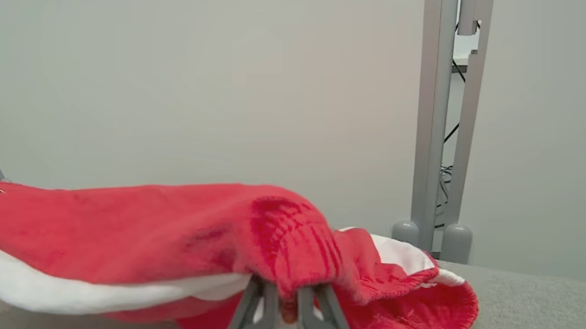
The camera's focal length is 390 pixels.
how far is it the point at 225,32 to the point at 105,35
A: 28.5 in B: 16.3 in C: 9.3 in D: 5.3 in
C
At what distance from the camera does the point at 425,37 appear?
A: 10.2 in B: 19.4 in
B
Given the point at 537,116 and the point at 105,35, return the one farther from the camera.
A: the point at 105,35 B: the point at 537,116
A
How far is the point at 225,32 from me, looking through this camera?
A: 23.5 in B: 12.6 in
A
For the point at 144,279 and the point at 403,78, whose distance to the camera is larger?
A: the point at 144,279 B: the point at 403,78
B
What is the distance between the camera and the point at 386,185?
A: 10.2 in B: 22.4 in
B
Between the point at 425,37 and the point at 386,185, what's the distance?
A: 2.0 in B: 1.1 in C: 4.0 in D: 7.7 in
D
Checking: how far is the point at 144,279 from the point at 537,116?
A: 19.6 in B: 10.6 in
A
